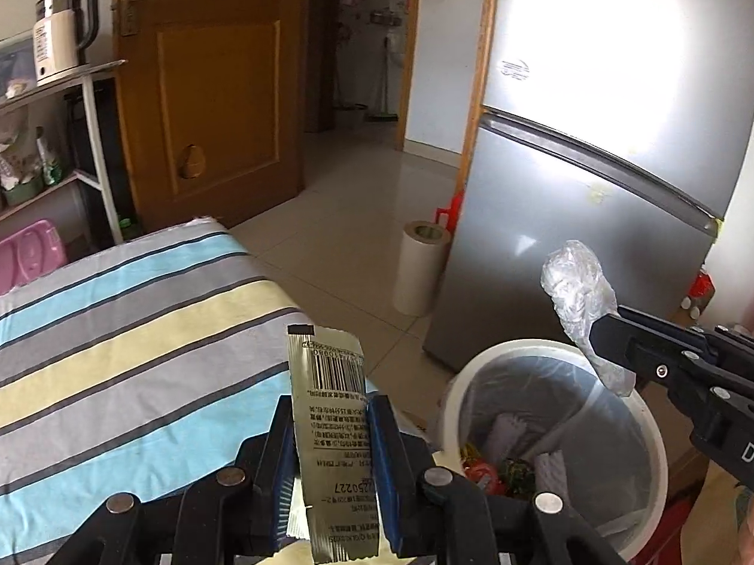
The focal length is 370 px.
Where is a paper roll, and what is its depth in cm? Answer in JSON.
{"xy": [420, 266], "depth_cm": 94.7}
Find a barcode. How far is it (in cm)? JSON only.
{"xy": [339, 370], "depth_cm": 11.9}
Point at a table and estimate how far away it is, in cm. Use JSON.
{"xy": [41, 370], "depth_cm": 22.5}
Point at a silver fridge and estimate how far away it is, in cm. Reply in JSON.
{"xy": [610, 161], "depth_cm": 43.2}
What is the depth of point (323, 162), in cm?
205.2
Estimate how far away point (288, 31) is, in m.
1.114
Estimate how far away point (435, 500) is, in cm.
7.1
